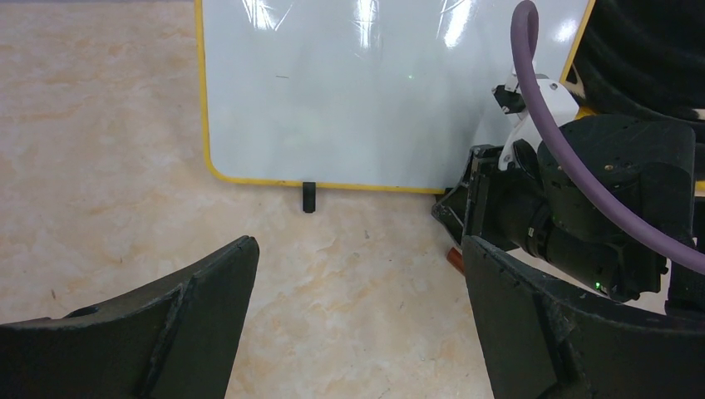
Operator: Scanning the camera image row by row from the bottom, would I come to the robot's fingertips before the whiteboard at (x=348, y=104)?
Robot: Yes.
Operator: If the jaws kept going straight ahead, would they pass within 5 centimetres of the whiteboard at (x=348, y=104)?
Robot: No.
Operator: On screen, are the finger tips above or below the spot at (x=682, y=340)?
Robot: Above.
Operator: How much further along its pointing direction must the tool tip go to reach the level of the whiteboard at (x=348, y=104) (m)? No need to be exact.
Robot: 0.21 metres.
